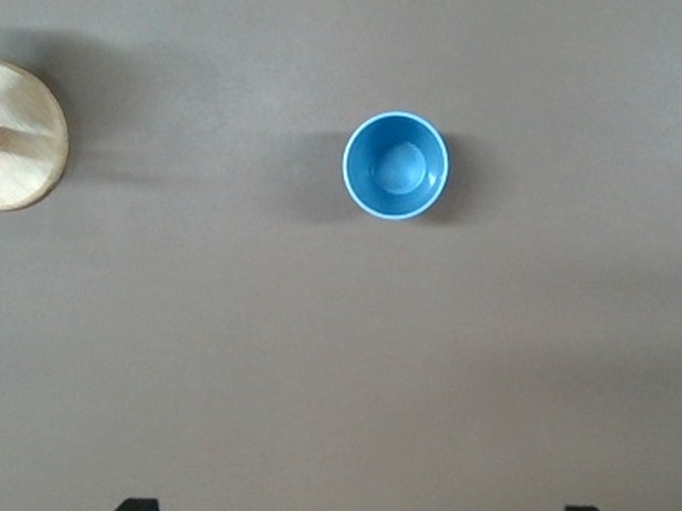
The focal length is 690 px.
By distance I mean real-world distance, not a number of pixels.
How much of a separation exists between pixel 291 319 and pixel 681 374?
1.207 ft

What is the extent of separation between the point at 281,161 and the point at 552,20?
0.874 ft

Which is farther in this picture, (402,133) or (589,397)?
(589,397)

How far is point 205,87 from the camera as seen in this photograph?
0.621 metres

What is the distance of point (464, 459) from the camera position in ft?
2.096

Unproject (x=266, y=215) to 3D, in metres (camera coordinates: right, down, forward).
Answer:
(-0.066, -0.035, 0.629)

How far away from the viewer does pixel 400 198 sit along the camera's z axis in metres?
0.584

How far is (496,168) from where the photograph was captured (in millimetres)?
603

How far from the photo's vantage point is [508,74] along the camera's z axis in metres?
0.592

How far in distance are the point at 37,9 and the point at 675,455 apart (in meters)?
0.709

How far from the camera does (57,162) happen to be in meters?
0.632

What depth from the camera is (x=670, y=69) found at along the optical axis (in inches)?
22.67

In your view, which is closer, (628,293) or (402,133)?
(402,133)

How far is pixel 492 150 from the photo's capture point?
1.972 ft

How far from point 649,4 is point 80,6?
1.616ft

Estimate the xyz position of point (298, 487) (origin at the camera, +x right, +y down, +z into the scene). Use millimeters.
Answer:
(-40, 225, 659)

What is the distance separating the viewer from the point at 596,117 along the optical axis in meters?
0.588

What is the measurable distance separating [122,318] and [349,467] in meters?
0.257

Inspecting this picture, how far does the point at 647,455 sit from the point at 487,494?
0.158 m

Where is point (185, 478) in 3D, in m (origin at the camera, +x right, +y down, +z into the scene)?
(-0.150, 0.217, 0.670)
